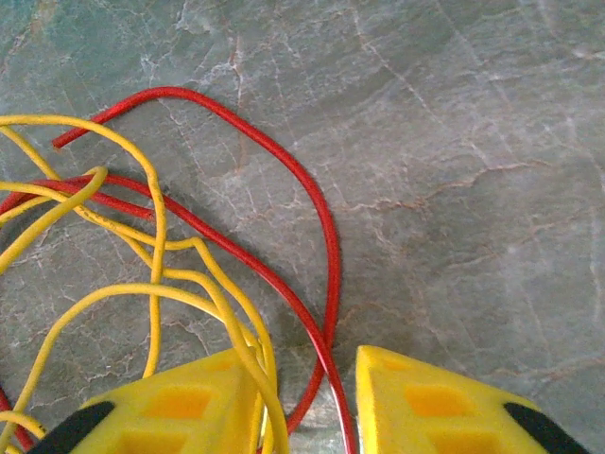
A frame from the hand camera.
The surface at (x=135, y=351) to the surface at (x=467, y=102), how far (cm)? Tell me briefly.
The distance is about 13.2 centimetres.
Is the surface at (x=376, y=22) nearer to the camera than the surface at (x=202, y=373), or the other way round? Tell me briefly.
The surface at (x=202, y=373) is closest.
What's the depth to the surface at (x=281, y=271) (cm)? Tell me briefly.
Roughly 11.2 centimetres from the viewpoint.
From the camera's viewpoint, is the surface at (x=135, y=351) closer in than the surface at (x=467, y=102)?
No.
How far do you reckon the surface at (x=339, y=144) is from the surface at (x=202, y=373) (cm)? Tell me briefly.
~6.8 centimetres
